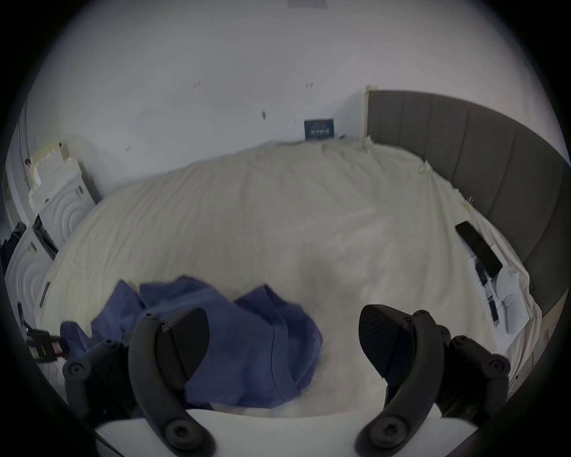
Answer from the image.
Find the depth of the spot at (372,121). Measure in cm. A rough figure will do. 70 centimeters, roughly.
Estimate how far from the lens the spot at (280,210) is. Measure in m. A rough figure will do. I'd say 0.36 meters.
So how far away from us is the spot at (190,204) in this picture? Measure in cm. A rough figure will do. Estimated at 44 centimeters.
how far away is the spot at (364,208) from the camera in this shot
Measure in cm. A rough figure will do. The camera is 33 centimeters from the spot at (364,208).
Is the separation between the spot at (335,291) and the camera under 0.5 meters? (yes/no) Yes
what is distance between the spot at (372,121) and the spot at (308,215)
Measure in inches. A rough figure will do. It comes to 30 inches.
